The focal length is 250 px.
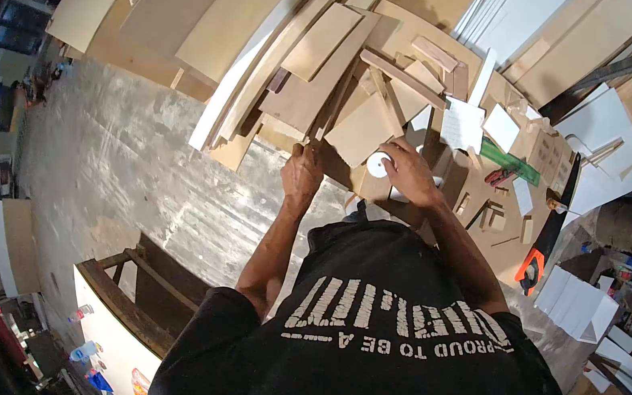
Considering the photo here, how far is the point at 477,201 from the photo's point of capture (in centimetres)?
56.5

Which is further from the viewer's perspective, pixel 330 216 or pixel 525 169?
pixel 330 216

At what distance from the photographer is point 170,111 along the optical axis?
150.3cm

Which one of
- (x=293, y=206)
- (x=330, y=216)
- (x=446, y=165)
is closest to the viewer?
(x=293, y=206)

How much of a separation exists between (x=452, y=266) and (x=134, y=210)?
223.4 centimetres

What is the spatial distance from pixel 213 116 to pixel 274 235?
327mm

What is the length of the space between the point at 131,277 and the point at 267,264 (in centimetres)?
220.6

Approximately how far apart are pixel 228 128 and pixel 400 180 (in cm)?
40.6

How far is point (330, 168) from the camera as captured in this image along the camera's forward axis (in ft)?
1.92

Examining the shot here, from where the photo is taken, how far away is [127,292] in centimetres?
175.2

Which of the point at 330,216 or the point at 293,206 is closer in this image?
the point at 293,206

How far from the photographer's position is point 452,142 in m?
0.54

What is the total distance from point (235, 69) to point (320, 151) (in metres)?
0.30

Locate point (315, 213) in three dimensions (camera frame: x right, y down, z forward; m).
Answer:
(-0.002, 0.096, 1.501)

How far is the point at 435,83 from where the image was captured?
51.1cm

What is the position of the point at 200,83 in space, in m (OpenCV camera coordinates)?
(-0.277, -0.263, 0.492)

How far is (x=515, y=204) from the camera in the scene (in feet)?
1.81

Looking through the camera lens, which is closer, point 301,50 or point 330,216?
point 301,50

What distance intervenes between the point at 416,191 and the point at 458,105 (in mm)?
305

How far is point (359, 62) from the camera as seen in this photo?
54.3cm

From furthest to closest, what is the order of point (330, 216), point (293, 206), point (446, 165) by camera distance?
point (330, 216)
point (446, 165)
point (293, 206)

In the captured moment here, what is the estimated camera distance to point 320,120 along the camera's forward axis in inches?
22.87

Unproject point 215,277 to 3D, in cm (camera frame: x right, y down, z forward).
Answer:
(-72.5, 57.5, 160.1)
